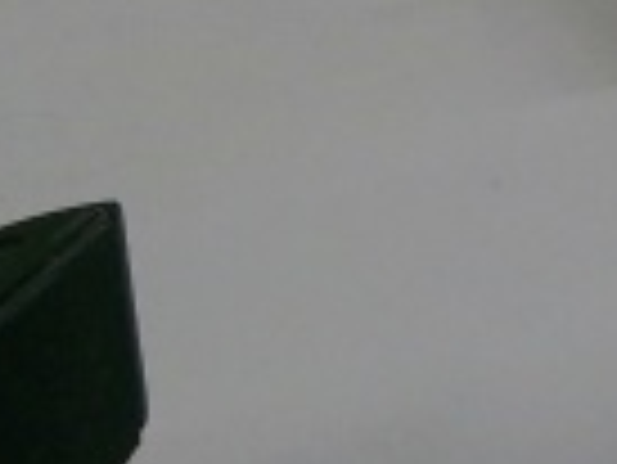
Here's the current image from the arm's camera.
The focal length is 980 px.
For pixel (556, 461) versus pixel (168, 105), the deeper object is pixel (168, 105).
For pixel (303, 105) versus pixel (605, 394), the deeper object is pixel (303, 105).
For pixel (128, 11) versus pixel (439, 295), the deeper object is pixel (128, 11).
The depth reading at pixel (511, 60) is 10.4 inches.
